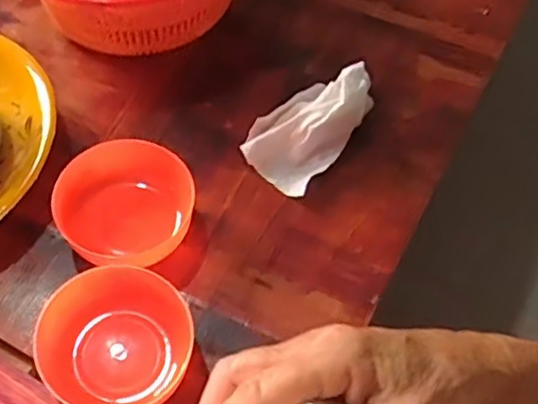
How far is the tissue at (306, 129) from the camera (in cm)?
52.1
